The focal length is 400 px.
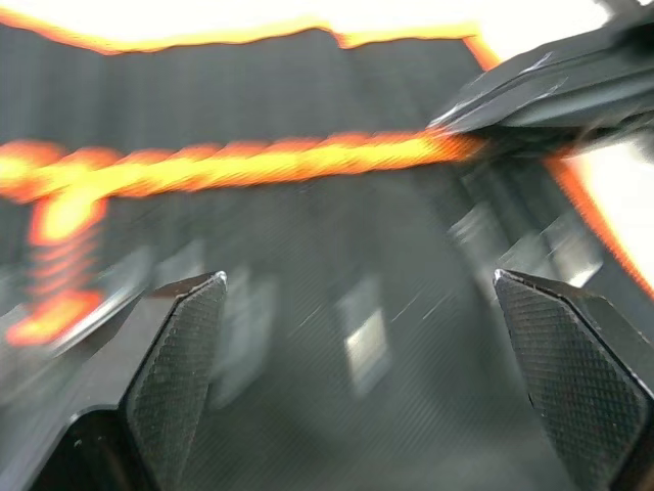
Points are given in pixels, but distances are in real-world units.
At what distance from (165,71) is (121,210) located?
79mm

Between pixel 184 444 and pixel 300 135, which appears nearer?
pixel 184 444

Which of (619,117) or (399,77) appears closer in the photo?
(619,117)

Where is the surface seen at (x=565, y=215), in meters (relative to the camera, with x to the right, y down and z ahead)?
(0.084, -0.010, 0.141)

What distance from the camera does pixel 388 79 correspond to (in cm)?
17.3

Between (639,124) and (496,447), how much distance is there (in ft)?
0.363

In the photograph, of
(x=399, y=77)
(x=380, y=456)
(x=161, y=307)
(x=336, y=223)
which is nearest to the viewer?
(x=161, y=307)

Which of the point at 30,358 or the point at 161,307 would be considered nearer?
the point at 161,307

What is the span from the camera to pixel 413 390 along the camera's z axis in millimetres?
107

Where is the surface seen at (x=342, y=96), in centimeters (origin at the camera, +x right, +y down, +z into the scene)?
(0.6, -6.0, 16.5)

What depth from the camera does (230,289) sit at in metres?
0.118

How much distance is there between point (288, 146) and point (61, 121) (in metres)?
0.088

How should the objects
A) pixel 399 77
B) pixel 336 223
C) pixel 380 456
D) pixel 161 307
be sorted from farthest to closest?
pixel 399 77 > pixel 336 223 > pixel 380 456 > pixel 161 307

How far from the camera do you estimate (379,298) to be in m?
0.121

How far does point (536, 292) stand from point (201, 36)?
185 mm

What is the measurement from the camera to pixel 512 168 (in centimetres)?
14.9

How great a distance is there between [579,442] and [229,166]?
0.400 ft

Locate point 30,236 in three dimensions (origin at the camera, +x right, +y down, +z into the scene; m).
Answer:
(-0.088, -0.002, 0.118)

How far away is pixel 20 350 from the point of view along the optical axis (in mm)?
101

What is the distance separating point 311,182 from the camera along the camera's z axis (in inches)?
5.49

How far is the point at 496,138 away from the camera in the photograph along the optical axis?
5.26 inches

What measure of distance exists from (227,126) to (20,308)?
3.47 inches

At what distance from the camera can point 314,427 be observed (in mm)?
101
